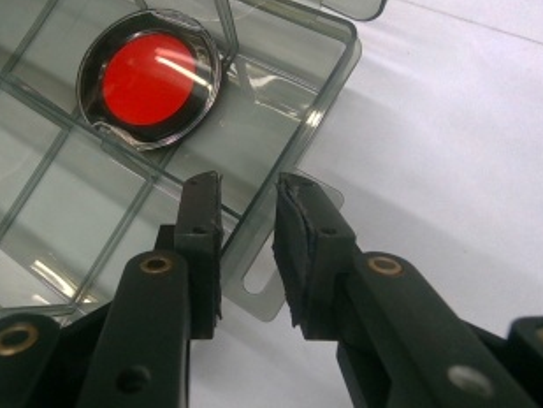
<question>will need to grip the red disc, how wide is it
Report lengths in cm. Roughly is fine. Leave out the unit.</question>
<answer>4</answer>
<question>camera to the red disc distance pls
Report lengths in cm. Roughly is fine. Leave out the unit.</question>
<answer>15</answer>
